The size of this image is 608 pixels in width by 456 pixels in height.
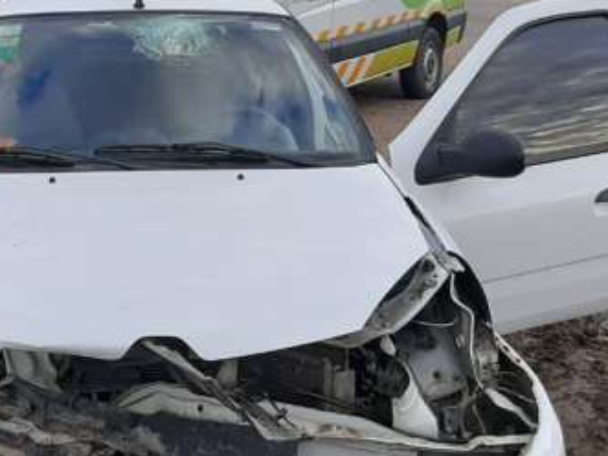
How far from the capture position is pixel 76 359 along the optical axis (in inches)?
113

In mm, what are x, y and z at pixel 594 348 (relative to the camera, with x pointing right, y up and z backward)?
(1275, -521, -5417)

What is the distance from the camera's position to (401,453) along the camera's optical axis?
2.79 metres

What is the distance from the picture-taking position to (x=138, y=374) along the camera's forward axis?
288 centimetres

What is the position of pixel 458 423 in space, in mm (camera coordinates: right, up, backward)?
(372, -474, -2971)

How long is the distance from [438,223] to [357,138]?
47 cm

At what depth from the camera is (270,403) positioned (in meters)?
2.80

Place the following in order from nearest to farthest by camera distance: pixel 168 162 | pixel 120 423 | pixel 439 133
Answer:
1. pixel 120 423
2. pixel 168 162
3. pixel 439 133

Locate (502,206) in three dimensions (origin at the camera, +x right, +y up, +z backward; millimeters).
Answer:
(677, 79, -4107)

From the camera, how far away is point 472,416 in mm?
3059

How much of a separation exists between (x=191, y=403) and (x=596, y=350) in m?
3.05

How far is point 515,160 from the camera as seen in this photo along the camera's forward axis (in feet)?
12.6

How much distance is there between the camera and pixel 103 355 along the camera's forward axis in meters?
2.60

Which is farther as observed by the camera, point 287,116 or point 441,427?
point 287,116

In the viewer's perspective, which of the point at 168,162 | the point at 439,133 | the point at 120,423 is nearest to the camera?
the point at 120,423

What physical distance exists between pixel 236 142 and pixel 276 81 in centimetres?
46

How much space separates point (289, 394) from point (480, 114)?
1680 millimetres

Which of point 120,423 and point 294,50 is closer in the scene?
point 120,423

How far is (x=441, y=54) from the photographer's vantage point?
12243 millimetres

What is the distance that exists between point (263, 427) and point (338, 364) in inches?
13.9

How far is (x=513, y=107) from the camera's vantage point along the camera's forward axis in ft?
14.2

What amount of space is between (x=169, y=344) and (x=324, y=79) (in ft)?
5.84
